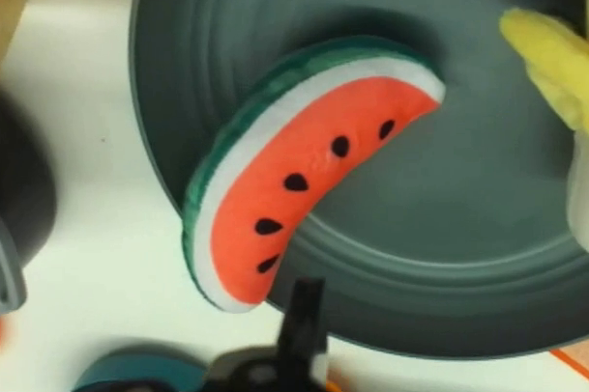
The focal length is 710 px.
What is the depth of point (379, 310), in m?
0.352
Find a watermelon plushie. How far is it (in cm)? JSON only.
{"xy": [336, 100], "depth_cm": 26.1}
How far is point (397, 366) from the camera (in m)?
0.403
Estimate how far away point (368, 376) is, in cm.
41.0
